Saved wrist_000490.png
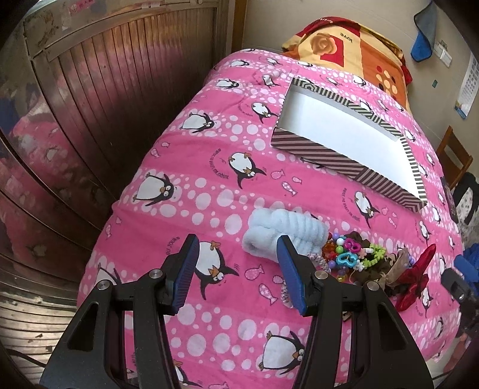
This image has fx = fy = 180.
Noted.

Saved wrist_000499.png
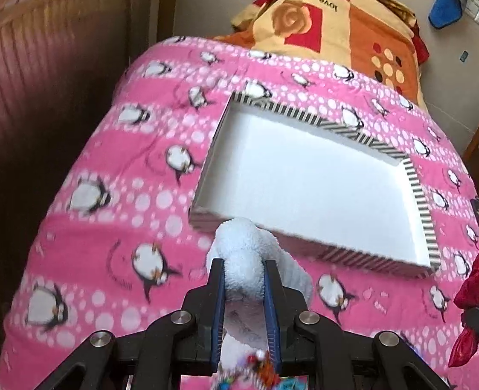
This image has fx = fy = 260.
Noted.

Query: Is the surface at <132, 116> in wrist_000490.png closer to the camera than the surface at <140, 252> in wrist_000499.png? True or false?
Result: False
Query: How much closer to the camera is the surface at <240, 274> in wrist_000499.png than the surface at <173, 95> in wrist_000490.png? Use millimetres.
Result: 344 mm
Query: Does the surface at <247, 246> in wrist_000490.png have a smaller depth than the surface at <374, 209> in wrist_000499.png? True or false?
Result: True
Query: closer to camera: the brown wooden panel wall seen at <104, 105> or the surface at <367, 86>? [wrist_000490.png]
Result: The brown wooden panel wall seen at <104, 105>
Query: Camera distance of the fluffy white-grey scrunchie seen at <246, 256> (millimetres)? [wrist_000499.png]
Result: 115 mm
